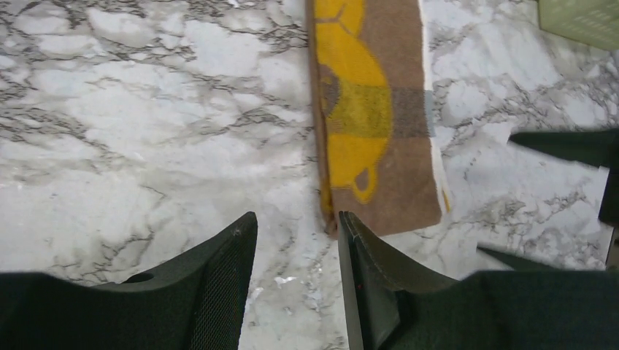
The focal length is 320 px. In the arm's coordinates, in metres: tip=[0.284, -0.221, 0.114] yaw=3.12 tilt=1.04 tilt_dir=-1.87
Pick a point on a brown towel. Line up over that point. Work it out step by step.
Brown towel: at (377, 163)
Spot straight below the gripper: (244, 215)
Gap right in the image ≈ 0.111 m
Gap up in the image ≈ 0.044 m
Image right, in the arm's axes = (cos(yaw), sin(yaw)) = (cos(3.12), sin(3.12)) = (-1.000, 0.022)
Image up, in the arm's axes = (-sin(yaw), cos(yaw)) = (-0.022, -1.000)
Move = gap right * image right + gap up * image up = 0.111 * (-1.000, 0.022) + 0.044 * (-0.022, -1.000) = (-0.112, -0.042) m
New position = tip + move = (0.284, -0.221) + (-0.112, -0.042) = (0.172, -0.263) m
Length of the move = sqrt((-0.112)^2 + (-0.042)^2) = 0.120 m
Lined up before moving (within 0.02 m)? 0.120 >= 0.02, so no
